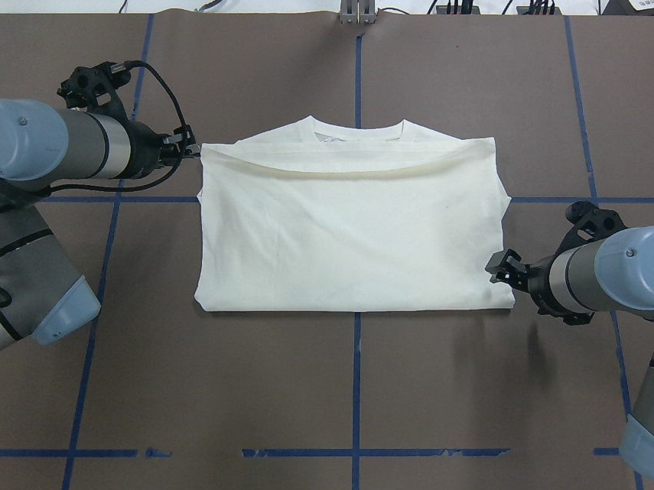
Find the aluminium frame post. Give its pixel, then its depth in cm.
(357, 6), 99.1 cm
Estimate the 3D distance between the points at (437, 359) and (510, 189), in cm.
31.7
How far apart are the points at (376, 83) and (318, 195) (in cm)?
25.3
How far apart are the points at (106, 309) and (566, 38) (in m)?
0.951
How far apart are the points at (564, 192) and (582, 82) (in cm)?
23.5
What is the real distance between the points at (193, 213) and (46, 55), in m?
0.446
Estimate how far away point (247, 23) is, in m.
1.030
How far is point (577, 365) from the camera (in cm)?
80.2
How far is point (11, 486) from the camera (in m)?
0.734
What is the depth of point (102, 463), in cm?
74.9
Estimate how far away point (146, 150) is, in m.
0.659
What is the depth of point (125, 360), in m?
0.798
